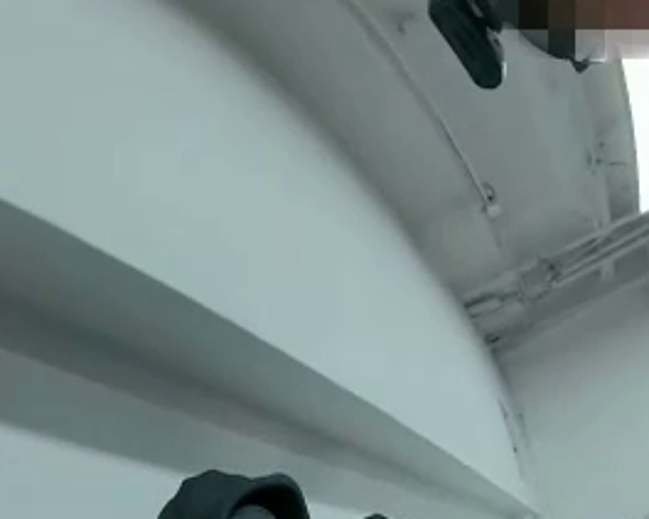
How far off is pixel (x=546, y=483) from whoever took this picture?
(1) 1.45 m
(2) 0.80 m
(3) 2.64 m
3
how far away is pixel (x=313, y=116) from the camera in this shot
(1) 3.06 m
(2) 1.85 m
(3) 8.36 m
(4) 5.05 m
2
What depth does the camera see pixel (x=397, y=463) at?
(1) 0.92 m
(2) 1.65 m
1
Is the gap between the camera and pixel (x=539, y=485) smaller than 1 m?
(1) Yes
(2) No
2
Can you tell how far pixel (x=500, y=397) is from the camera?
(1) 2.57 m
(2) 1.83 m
1
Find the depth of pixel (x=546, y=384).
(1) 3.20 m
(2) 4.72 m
1
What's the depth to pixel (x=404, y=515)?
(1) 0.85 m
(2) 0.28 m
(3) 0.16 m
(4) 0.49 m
1
